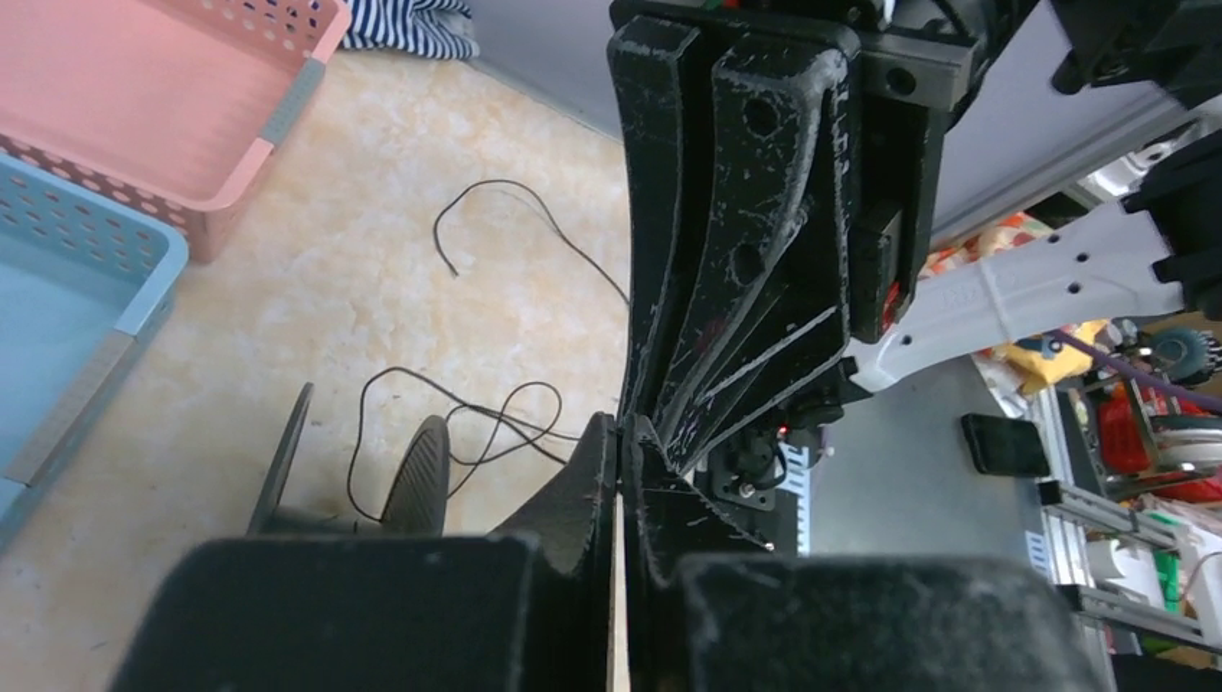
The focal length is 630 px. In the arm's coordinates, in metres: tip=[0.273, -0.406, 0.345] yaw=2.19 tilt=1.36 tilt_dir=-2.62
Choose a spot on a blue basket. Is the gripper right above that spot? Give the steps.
Blue basket: at (91, 255)
Where the gripper would land: (406, 574)
Error right in the picture: about -0.216 m
Error up in the picture: about 0.165 m
Picture right, in the arm's axes = (cos(yaw), sin(yaw)) = (cos(2.19), sin(2.19)) = (-0.580, 0.814)
Picture up, in the arm's axes = (-sin(yaw), cos(yaw)) = (-0.814, -0.580)
Move = error right * picture right + error up * picture up = -0.216 * (-0.580, 0.814) + 0.165 * (-0.814, -0.580) = (-0.009, -0.272) m
New position = tip + move = (0.273, -0.406) + (-0.009, -0.272) = (0.264, -0.678) m
Distance to move = sqrt((-0.009)^2 + (-0.272)^2) = 0.272 m
Lined up (within 0.02 m)? 0.272 >= 0.02, so no
